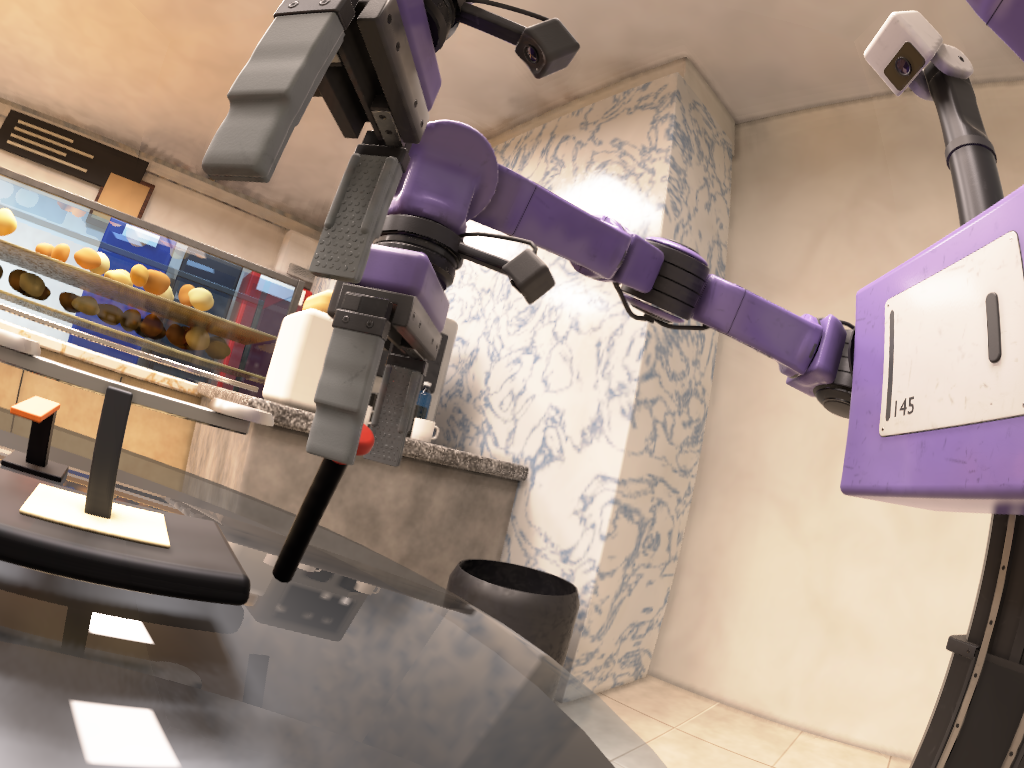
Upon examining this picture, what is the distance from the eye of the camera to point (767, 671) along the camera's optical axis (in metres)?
1.838

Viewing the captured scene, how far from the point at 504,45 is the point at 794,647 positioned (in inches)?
139.90

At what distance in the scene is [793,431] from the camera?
2111 millimetres

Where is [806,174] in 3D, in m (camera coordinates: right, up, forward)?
(1.640, 1.167, 2.325)

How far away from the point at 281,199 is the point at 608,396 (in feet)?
16.844

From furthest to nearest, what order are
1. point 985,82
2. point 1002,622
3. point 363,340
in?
1. point 985,82
2. point 1002,622
3. point 363,340

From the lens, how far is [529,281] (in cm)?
31.1

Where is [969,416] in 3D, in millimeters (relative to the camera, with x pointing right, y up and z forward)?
(362, -26, 285)

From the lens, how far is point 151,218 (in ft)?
15.189

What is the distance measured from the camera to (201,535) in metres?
0.415

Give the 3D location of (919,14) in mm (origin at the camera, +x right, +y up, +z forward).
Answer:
(484, 439, 345)

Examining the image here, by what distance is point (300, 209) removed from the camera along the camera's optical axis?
562.2 cm

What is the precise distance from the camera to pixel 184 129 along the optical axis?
3.938 meters

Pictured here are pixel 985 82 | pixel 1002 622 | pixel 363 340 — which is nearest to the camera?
pixel 363 340

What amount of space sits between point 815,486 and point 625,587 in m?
0.969

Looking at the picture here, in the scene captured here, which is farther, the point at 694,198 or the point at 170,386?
the point at 170,386

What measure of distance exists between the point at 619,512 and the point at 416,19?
193.6 centimetres

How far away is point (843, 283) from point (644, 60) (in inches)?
65.77

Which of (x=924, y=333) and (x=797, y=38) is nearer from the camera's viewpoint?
(x=924, y=333)

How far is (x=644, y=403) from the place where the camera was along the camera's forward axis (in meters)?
2.026

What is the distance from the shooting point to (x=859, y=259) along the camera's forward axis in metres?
2.026

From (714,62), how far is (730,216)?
91.9 cm

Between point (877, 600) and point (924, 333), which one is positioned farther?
point (877, 600)
